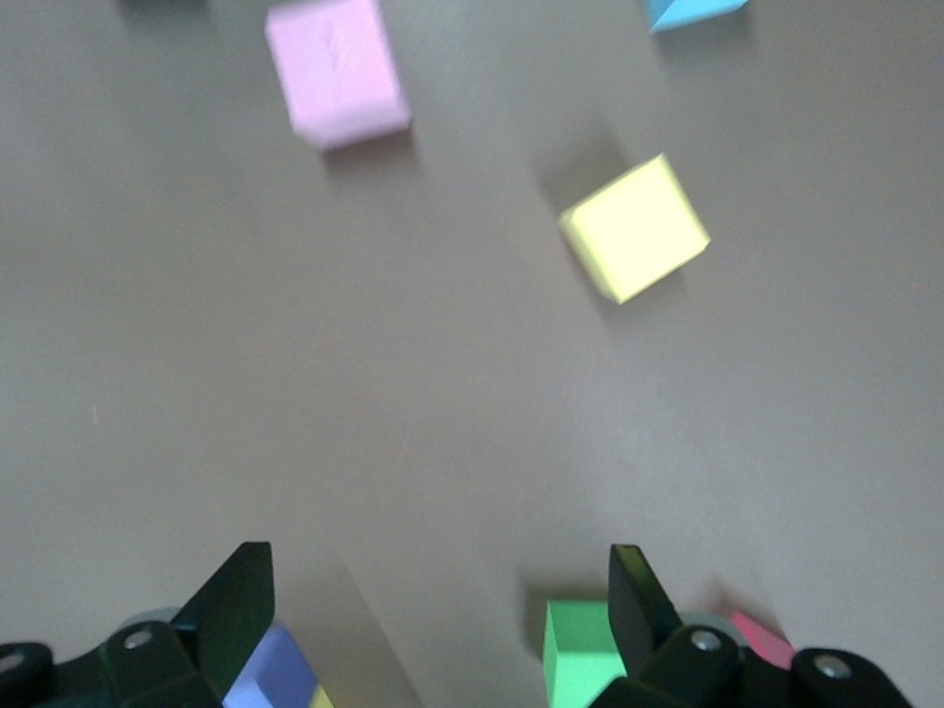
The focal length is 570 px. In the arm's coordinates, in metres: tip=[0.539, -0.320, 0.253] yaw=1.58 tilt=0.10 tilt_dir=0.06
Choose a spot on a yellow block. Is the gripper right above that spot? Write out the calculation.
Yellow block: at (637, 229)
Spot straight below the gripper: (460, 380)
Error right in the picture ≈ 0.108 m
Error up in the picture ≈ 0.104 m
Picture right, in the arm's axes = (cos(yaw), sin(yaw)) = (cos(1.58), sin(1.58)) = (-0.009, 1.000)
Picture up, in the arm's axes = (-sin(yaw), cos(yaw)) = (-1.000, -0.009)
Move = error right * picture right + error up * picture up = 0.108 * (-0.009, 1.000) + 0.104 * (-1.000, -0.009) = (-0.105, 0.107) m
New position = tip + move = (0.539, -0.320) + (-0.105, 0.107) = (0.434, -0.213) m
Length of the move = sqrt((-0.105)^2 + 0.107^2) = 0.150 m
Lined up (within 0.02 m)? 0.150 >= 0.02, so no
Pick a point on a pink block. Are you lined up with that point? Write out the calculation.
Pink block: at (775, 648)
Spot straight below the gripper: (460, 380)
Error right in the picture ≈ 0.241 m
Error up in the picture ≈ -0.214 m
Picture right, in the arm's axes = (cos(yaw), sin(yaw)) = (cos(1.58), sin(1.58)) = (-0.009, 1.000)
Picture up, in the arm's axes = (-sin(yaw), cos(yaw)) = (-1.000, -0.009)
Move = error right * picture right + error up * picture up = 0.241 * (-0.009, 1.000) + (-0.214) * (-1.000, -0.009) = (0.212, 0.243) m
New position = tip + move = (0.539, -0.320) + (0.212, 0.243) = (0.751, -0.077) m
Length of the move = sqrt(0.212^2 + 0.243^2) = 0.322 m
Lined up (within 0.02 m)? 0.322 >= 0.02, so no
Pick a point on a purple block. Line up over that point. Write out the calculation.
Purple block: at (276, 677)
Spot straight below the gripper: (460, 380)
Error right in the picture ≈ -0.143 m
Error up in the picture ≈ -0.220 m
Picture right, in the arm's axes = (cos(yaw), sin(yaw)) = (cos(1.58), sin(1.58)) = (-0.009, 1.000)
Picture up, in the arm's axes = (-sin(yaw), cos(yaw)) = (-1.000, -0.009)
Move = error right * picture right + error up * picture up = -0.143 * (-0.009, 1.000) + (-0.220) * (-1.000, -0.009) = (0.221, -0.141) m
New position = tip + move = (0.539, -0.320) + (0.221, -0.141) = (0.760, -0.461) m
Length of the move = sqrt(0.221^2 + (-0.141)^2) = 0.262 m
Already lined up (within 0.02 m)? 0.262 >= 0.02, so no
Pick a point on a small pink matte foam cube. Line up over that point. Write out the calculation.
Small pink matte foam cube: at (335, 70)
Spot straight below the gripper: (460, 380)
Error right in the picture ≈ -0.066 m
Error up in the picture ≈ 0.196 m
Picture right, in the arm's axes = (cos(yaw), sin(yaw)) = (cos(1.58), sin(1.58)) = (-0.009, 1.000)
Picture up, in the arm's axes = (-sin(yaw), cos(yaw)) = (-1.000, -0.009)
Move = error right * picture right + error up * picture up = -0.066 * (-0.009, 1.000) + 0.196 * (-1.000, -0.009) = (-0.195, -0.068) m
New position = tip + move = (0.539, -0.320) + (-0.195, -0.068) = (0.344, -0.388) m
Length of the move = sqrt((-0.195)^2 + (-0.068)^2) = 0.207 m
Already lined up (within 0.02 m)? 0.207 >= 0.02, so no
